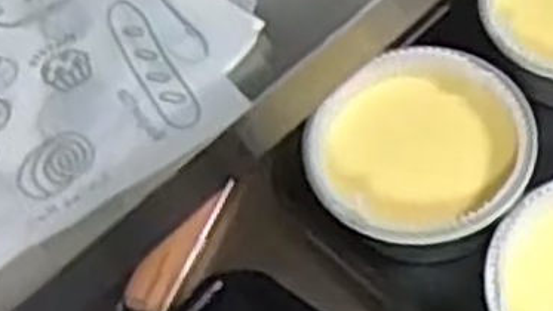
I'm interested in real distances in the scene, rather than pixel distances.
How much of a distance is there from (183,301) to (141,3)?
21.9 cm

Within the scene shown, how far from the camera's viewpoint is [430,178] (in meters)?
0.66

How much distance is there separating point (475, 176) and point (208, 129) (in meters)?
0.24

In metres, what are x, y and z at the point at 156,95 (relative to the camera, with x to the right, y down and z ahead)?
(-0.051, -0.026, 0.477)

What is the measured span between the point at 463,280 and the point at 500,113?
10.4 cm

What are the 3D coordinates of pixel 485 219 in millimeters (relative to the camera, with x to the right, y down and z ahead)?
(119, 37, 618)

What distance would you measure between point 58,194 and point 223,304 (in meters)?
0.21

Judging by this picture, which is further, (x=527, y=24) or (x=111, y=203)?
(x=527, y=24)

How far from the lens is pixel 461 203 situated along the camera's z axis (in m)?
0.66

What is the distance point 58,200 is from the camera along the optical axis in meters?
0.46

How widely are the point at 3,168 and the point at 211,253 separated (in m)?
0.20

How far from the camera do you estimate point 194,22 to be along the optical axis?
49.4 centimetres

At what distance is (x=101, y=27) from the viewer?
1.645 feet

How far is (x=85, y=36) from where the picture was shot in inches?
19.75

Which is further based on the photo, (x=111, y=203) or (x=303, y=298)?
(x=303, y=298)

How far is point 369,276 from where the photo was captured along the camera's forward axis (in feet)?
2.13

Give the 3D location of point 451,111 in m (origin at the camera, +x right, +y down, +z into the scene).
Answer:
(0.109, -0.027, 0.677)

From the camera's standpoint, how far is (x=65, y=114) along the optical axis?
48.3 centimetres

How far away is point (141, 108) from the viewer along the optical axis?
1.561 feet
